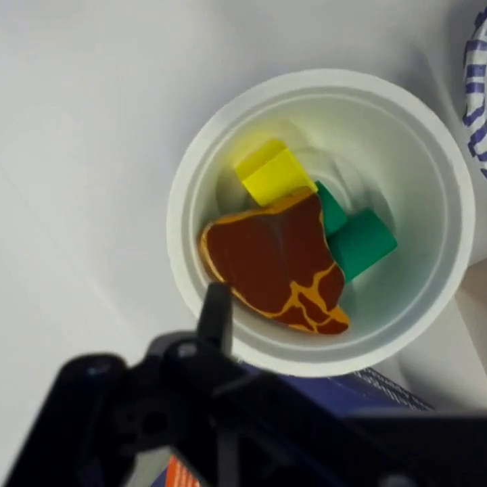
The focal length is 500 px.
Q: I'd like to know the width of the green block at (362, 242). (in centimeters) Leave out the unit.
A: 3.4
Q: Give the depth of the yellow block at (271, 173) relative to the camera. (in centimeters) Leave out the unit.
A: 26.1
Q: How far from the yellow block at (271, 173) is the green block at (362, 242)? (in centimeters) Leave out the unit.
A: 6.7
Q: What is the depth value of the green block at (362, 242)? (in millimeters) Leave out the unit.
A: 283
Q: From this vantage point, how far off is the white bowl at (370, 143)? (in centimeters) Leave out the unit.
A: 27.2
